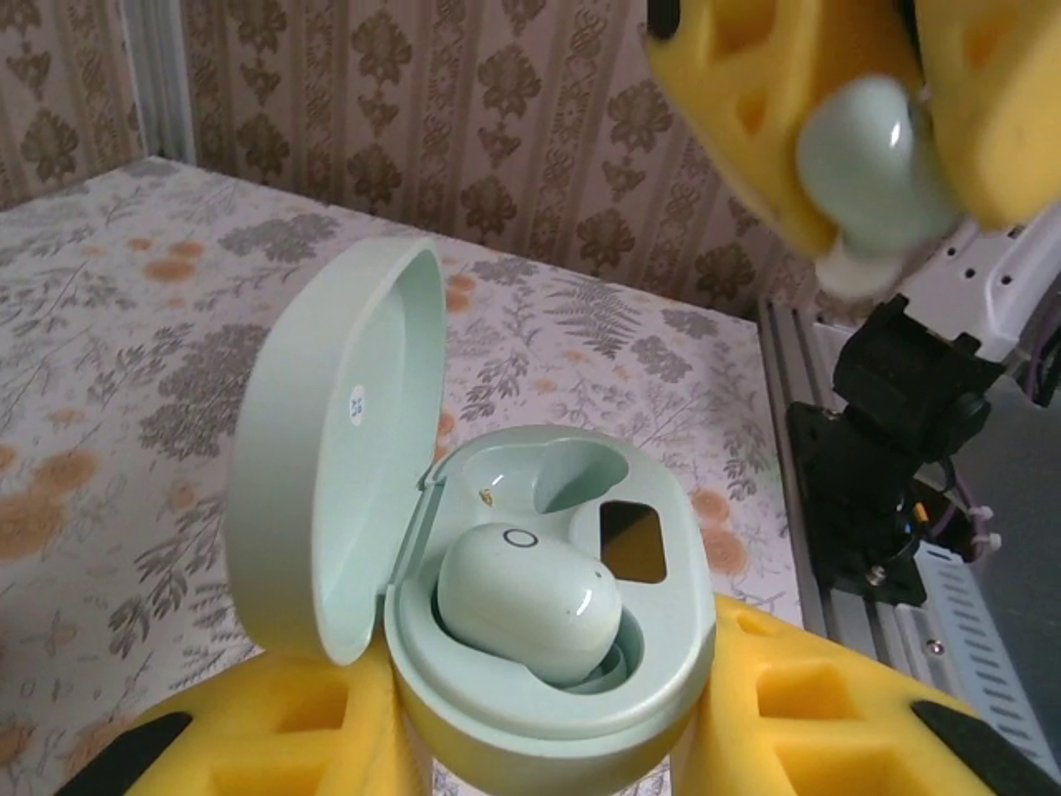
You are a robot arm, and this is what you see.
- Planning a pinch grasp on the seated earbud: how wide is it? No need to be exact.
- Edge to edge, the seated earbud spans 14 mm.
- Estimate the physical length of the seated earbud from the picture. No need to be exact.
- At full length, the seated earbud measures close to 21 mm.
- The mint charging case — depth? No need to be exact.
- The image puts the mint charging case at a depth of 62 mm.
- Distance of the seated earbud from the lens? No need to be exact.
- From the viewpoint of this photo, the seated earbud is 68 mm away.
